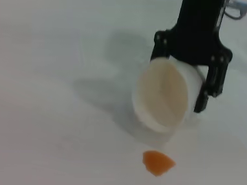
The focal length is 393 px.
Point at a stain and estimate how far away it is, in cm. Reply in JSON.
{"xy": [157, 162], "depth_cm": 40.7}
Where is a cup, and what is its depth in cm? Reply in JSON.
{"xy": [162, 94], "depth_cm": 43.5}
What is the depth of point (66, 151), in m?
0.399
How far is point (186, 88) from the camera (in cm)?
41.7
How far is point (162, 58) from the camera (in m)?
0.428
